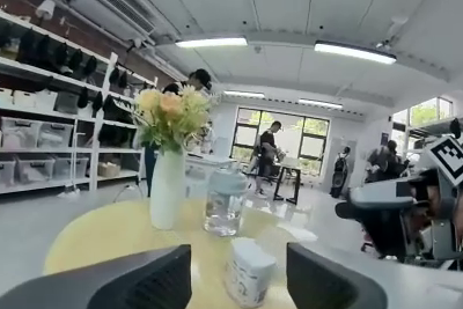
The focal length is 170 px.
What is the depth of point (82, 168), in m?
1.904
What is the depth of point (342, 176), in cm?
477.6
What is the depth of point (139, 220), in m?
0.346
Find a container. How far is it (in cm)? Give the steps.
Location: (227, 183)
Endpoints: (208, 199), (243, 205)
Apparent size = √((243 - 208)² + (205 - 199)²) = 36 px
Actual size ≈ 8.5 cm
Distance = focal length · actual size / apparent size = 170 · 8.5 / 36 = 40.1 cm
